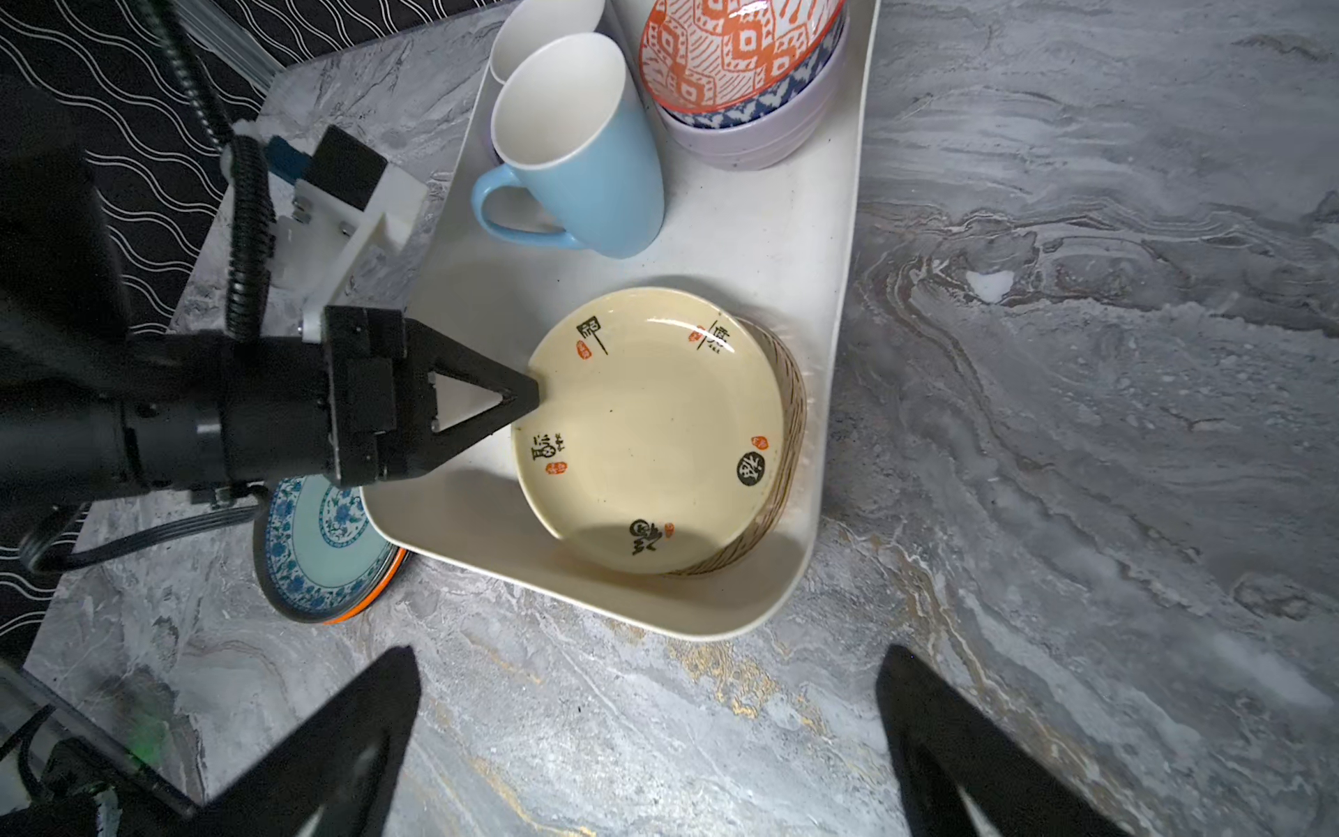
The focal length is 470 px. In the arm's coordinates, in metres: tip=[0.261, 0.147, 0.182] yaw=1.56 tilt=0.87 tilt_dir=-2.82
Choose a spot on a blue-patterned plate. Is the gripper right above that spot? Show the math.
Blue-patterned plate: pixel (327, 536)
Spot straight below the gripper: (731, 631)
Error right in the image: about -0.316 m
Error up in the image: about 0.049 m
Image right, in the arm's axes = (cos(yaw), sin(yaw)) = (cos(1.56), sin(1.56)) = (0.011, 1.000)
Image up, in the arm's axes = (-sin(yaw), cos(yaw)) = (-1.000, 0.011)
Move = error right * image right + error up * image up = -0.316 * (0.011, 1.000) + 0.049 * (-1.000, 0.011) = (-0.052, -0.315) m
New position = tip + move = (0.261, 0.147) + (-0.052, -0.315) = (0.209, -0.168) m
Length of the move = sqrt((-0.052)^2 + (-0.315)^2) = 0.319 m
Lined up (within 0.02 m)? 0.319 >= 0.02, so no
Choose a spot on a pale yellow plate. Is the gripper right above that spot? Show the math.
Pale yellow plate: pixel (651, 434)
Spot straight below the gripper: (731, 631)
Error right in the image: about -0.051 m
Error up in the image: about 0.092 m
Image right, in the arm's axes = (cos(yaw), sin(yaw)) = (cos(1.56), sin(1.56)) = (0.011, 1.000)
Image up, in the arm's axes = (-sin(yaw), cos(yaw)) = (-1.000, 0.011)
Move = error right * image right + error up * image up = -0.051 * (0.011, 1.000) + 0.092 * (-1.000, 0.011) = (-0.093, -0.050) m
New position = tip + move = (0.261, 0.147) + (-0.093, -0.050) = (0.168, 0.097) m
Length of the move = sqrt((-0.093)^2 + (-0.050)^2) = 0.106 m
Lined up (within 0.02 m)? 0.106 >= 0.02, so no
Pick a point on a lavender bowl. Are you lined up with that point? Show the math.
Lavender bowl: pixel (752, 137)
Spot straight below the gripper: (731, 631)
Error right in the image: about 0.024 m
Error up in the image: about 0.234 m
Image right, in the arm's axes = (cos(yaw), sin(yaw)) = (cos(1.56), sin(1.56)) = (0.011, 1.000)
Image up, in the arm's axes = (-sin(yaw), cos(yaw)) = (-1.000, 0.011)
Move = error right * image right + error up * image up = 0.024 * (0.011, 1.000) + 0.234 * (-1.000, 0.011) = (-0.234, 0.027) m
New position = tip + move = (0.261, 0.147) + (-0.234, 0.027) = (0.027, 0.174) m
Length of the move = sqrt((-0.234)^2 + 0.027^2) = 0.236 m
Lined up (within 0.02 m)? 0.236 >= 0.02, so no
